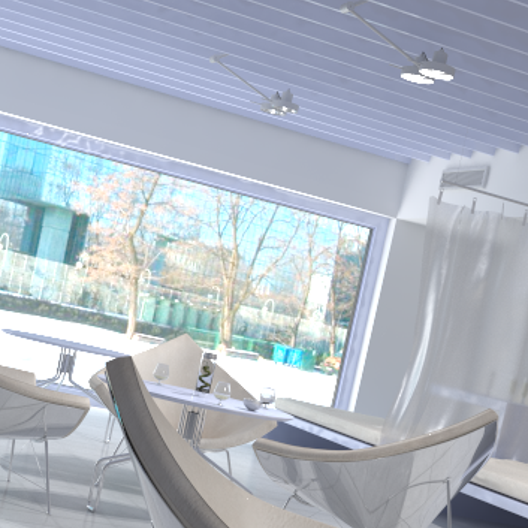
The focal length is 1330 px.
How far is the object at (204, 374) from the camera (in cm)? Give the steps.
Opposite edges: (211, 350), (202, 393)
Actual size ≈ 17.9 cm
Size in pixels = sqrt((211 - 202)^2 + (393 - 350)^2) = 44 px
Distance from the camera = focal length * actual size / size in pixels = 1330 * 17.9 / 44 = 541.1 cm
